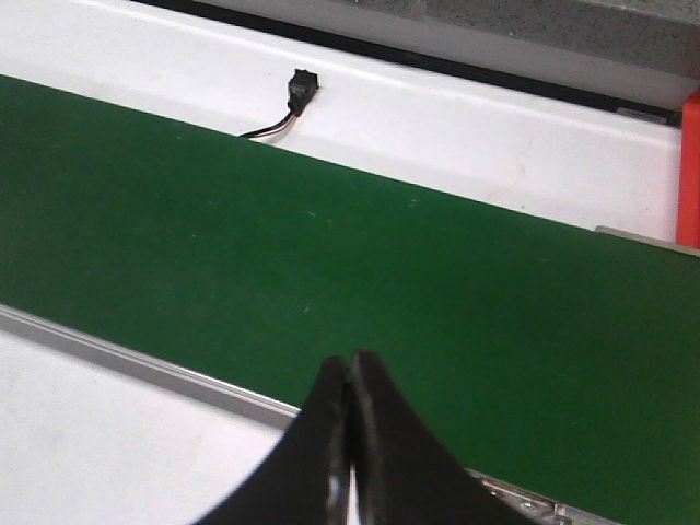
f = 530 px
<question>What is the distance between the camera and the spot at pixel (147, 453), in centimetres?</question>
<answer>It's roughly 31.8 centimeters from the lens.</answer>
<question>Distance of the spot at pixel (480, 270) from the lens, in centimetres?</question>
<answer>Close to 29.8 centimeters.</answer>
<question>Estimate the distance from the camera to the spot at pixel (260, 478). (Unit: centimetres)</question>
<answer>Roughly 7.1 centimeters.</answer>
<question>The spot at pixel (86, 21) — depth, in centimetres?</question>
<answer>Estimated at 51.6 centimeters.</answer>
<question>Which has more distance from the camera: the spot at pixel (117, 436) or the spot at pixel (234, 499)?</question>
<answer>The spot at pixel (117, 436) is the more distant one.</answer>
